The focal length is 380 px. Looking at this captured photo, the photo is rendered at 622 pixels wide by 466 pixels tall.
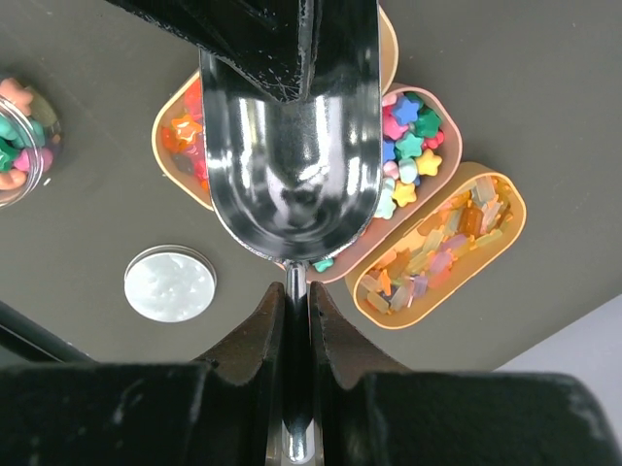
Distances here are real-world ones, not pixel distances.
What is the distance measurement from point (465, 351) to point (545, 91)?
0.346 m

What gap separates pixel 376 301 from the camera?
0.420m

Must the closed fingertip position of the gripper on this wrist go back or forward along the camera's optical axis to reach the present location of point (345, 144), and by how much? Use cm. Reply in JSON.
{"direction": "back", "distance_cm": 1.9}

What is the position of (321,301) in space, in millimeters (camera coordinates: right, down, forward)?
(3, 20, 117)

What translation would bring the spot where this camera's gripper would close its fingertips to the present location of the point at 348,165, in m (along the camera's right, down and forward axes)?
(0.017, -0.044, -0.019)

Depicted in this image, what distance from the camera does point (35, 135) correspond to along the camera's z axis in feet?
0.868

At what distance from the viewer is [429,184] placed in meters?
0.343

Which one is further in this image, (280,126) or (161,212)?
(161,212)

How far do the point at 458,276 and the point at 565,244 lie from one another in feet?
0.574

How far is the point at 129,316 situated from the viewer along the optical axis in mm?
381

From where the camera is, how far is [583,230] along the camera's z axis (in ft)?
1.528

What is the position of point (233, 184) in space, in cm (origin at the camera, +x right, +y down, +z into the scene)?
(-2.6, -1.7, 12.9)

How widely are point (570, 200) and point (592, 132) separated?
0.259ft

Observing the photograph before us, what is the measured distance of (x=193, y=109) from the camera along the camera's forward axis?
0.915ft

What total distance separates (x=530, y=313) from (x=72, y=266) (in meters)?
0.556

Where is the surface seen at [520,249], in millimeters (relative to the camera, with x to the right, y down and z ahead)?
(254, 17, 458)

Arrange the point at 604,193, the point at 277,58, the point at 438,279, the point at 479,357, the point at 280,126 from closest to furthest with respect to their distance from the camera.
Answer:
the point at 277,58 < the point at 280,126 < the point at 438,279 < the point at 604,193 < the point at 479,357

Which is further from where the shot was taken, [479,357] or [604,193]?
[479,357]

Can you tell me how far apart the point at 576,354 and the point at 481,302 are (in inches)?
8.70

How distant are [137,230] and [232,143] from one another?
0.811 ft

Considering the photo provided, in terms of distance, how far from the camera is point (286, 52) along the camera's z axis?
11.0 cm

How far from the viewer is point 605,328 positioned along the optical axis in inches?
22.52

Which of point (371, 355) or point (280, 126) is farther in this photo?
point (280, 126)

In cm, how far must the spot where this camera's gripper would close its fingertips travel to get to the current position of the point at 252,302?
26.9

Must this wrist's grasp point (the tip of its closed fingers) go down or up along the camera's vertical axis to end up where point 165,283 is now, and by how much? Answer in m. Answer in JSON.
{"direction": "down", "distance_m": 0.025}

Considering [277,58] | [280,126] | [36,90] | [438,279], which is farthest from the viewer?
[438,279]

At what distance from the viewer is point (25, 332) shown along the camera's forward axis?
1.210 ft
